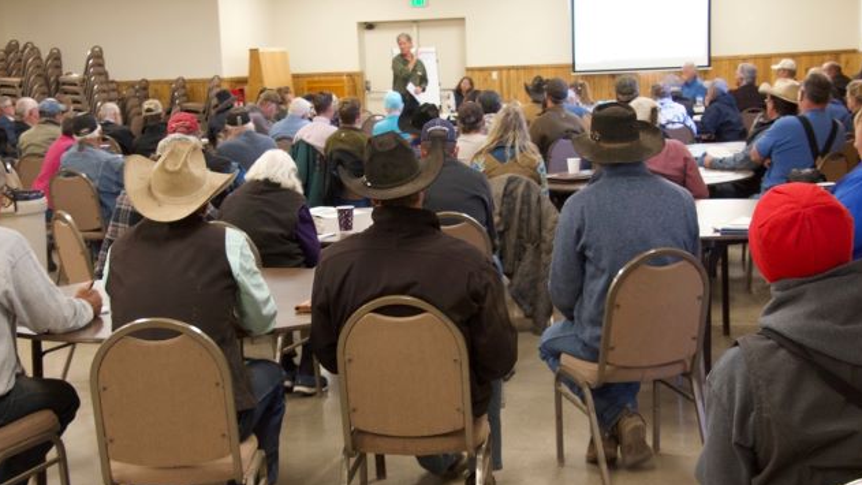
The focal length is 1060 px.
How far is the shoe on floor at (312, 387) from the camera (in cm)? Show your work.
Endpoints: (290, 387), (328, 384)
Real span: about 18.9 cm
Apparent span = sqrt((328 - 290)^2 + (387 - 384)^2) = 38 px
Depth = focal length * real span / apparent span = 1060 * 18.9 / 38 = 527.2 cm
